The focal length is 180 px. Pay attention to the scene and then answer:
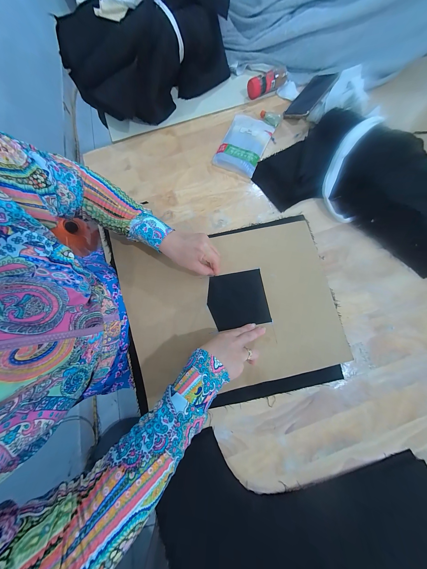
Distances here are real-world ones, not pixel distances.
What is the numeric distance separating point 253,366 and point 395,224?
42.5 centimetres

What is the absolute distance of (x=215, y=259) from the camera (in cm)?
33.2

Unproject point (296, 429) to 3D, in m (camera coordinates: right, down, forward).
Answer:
(0.156, 0.272, 0.339)

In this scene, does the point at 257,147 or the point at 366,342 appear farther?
the point at 257,147

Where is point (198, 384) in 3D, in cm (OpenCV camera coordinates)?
(-2.0, 13.2, 23.7)

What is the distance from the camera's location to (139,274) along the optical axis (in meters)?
0.387

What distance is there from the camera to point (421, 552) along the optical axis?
407 mm

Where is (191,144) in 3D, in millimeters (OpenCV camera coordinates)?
(-59, -380, 491)

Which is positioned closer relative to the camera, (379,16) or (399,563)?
(399,563)

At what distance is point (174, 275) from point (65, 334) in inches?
8.46

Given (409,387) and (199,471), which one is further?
(199,471)

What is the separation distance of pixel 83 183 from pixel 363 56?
806mm

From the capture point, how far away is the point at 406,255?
1.271 feet

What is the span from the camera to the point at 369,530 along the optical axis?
1.366 ft

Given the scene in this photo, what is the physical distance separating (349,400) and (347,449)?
0.266ft

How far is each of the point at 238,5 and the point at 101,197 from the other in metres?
0.703

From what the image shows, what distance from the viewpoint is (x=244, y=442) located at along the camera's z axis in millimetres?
333

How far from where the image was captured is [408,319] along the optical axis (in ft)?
1.227

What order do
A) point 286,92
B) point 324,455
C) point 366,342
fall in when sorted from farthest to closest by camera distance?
point 286,92 > point 366,342 > point 324,455

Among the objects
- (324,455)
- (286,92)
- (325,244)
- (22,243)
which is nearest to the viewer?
(22,243)

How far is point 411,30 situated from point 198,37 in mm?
542

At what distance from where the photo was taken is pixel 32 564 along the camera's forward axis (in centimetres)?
13.6

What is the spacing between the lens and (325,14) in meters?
0.461
